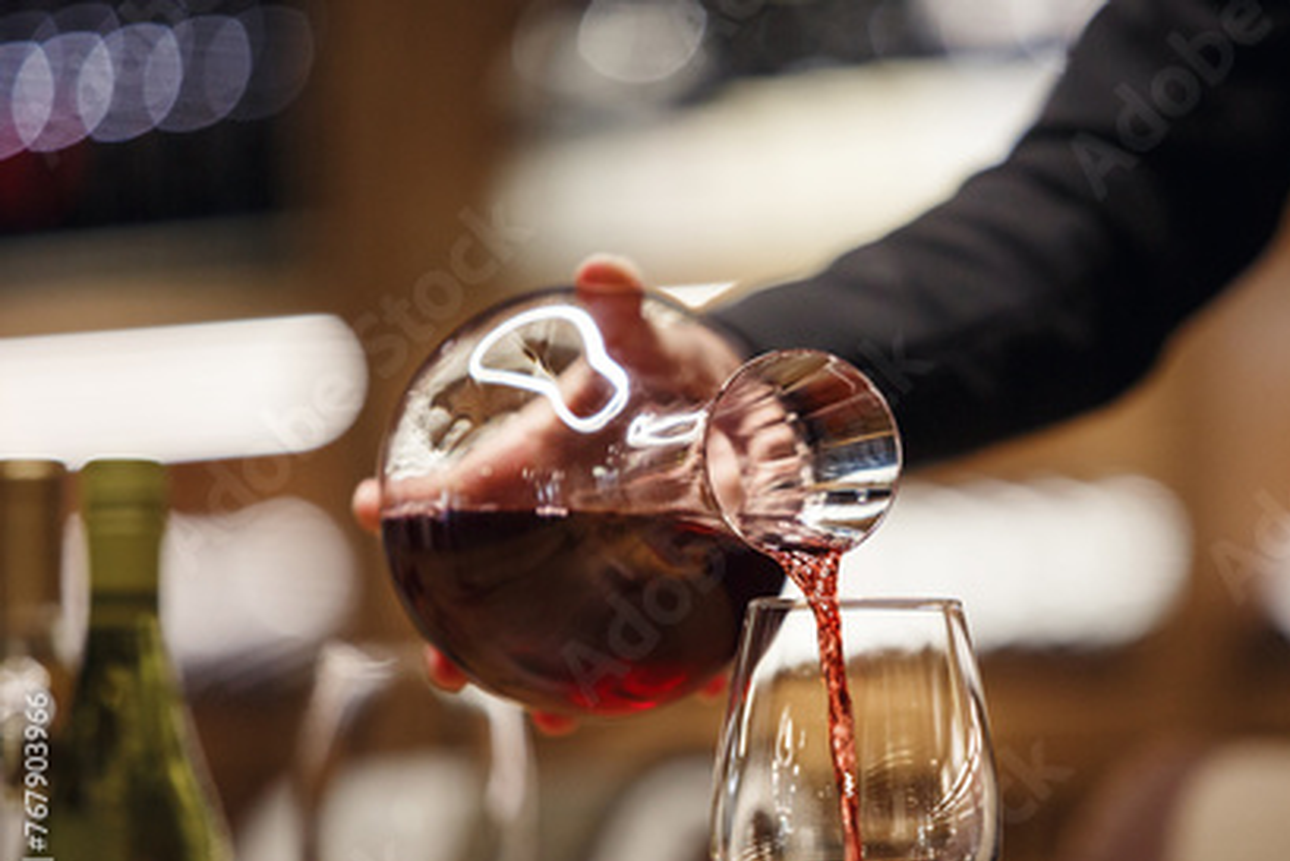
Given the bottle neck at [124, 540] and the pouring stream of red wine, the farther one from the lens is the bottle neck.
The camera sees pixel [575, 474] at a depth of 1.26 m.
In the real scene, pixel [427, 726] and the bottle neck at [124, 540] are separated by 0.21 m, point to point.
